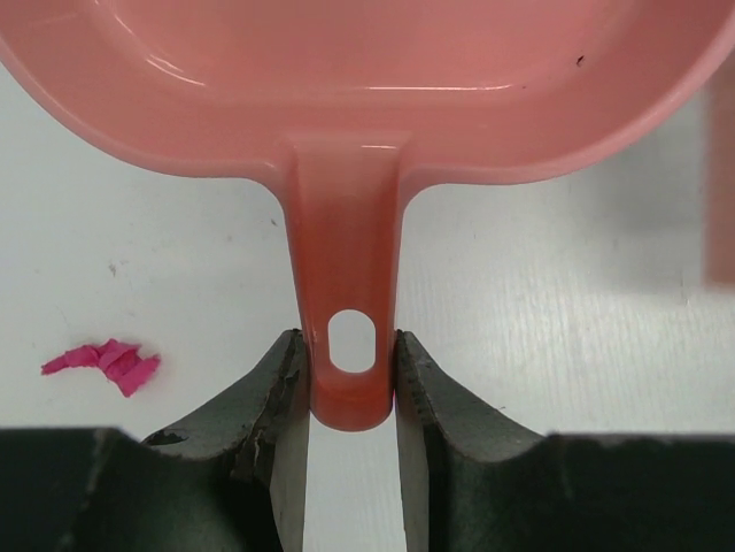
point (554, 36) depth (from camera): 110mm
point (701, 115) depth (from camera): 316mm
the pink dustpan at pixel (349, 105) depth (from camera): 117mm
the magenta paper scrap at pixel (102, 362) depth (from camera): 357mm
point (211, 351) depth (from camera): 362mm
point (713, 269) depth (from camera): 309mm
